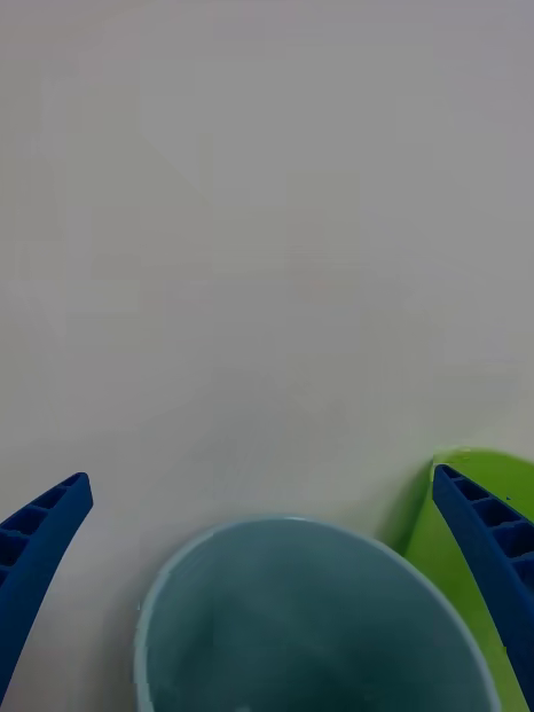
the surface at (504, 394) camera range	0.399 metres
the surface at (190, 358) camera range	0.225 metres
the surface at (421, 549) camera range	0.344 metres
